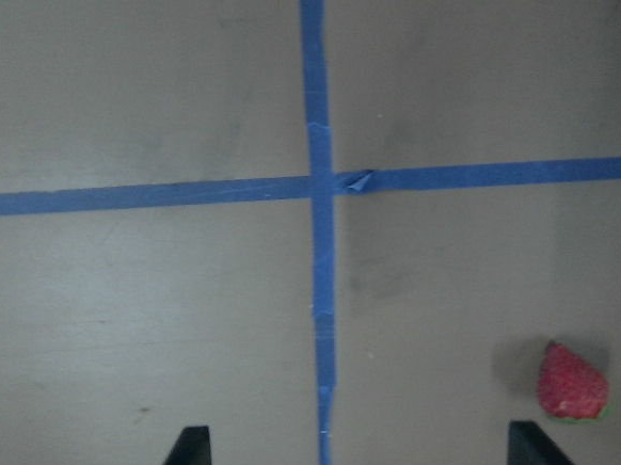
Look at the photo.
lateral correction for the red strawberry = right
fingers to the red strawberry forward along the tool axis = 6.5 cm
